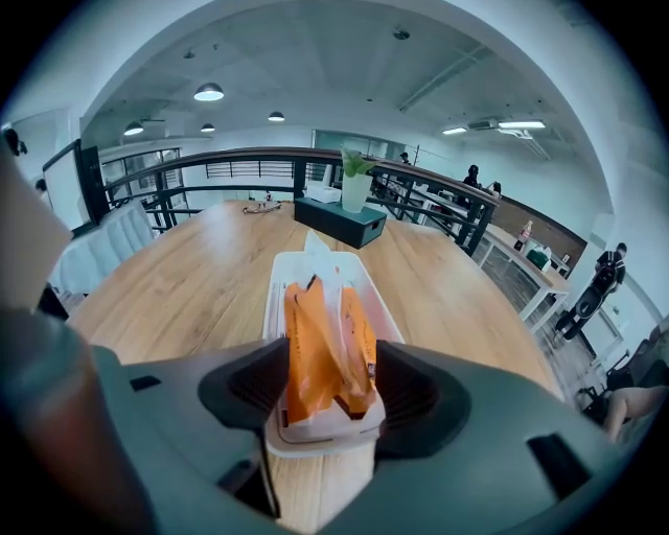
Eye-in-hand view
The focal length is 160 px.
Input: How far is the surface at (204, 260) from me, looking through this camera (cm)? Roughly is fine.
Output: 27 cm.
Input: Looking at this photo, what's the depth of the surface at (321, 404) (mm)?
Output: 80 mm.
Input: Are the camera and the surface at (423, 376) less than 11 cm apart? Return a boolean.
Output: True
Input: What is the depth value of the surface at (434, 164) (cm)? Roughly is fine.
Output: 473 cm.
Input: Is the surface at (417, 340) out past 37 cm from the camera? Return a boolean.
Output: False
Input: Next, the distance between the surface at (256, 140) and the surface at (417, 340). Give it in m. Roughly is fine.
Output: 6.69 m.
